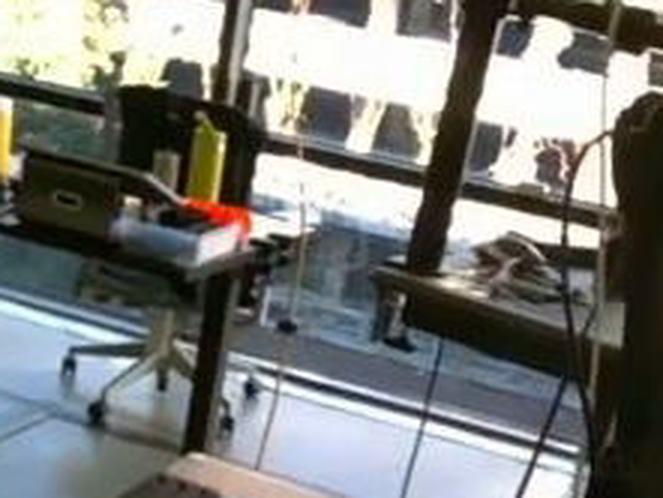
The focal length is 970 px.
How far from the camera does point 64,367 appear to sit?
131.32 inches

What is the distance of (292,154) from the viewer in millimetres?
3504

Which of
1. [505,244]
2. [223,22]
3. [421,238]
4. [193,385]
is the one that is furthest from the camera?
[223,22]

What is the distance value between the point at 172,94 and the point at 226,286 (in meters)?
0.727

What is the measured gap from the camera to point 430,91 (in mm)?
3338

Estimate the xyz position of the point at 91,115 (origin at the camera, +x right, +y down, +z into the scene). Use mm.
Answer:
(-883, -483, 3687)

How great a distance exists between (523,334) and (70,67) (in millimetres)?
2949

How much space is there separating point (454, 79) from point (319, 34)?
7.619 feet

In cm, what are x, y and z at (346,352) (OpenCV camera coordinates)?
(5.3, 36.6, 339.0)

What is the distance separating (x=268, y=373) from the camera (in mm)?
3259

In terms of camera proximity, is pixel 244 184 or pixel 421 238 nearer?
pixel 421 238

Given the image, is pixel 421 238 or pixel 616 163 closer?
pixel 616 163

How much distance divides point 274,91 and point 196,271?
162.5cm

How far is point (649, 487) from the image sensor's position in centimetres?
62.2

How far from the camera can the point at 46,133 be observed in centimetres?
374.7

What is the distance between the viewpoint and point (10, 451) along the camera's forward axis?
2.693 metres

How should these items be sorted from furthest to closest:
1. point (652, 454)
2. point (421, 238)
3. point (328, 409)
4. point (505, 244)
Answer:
point (328, 409) → point (505, 244) → point (421, 238) → point (652, 454)

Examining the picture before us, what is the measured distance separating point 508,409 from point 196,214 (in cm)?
147.6

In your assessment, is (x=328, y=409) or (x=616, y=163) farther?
(x=328, y=409)

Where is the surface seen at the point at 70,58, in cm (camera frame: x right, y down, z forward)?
(-95.8, -69.0, 370.2)

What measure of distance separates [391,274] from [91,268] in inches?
77.27

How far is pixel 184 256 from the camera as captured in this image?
6.487ft

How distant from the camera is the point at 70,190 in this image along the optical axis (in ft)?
6.695
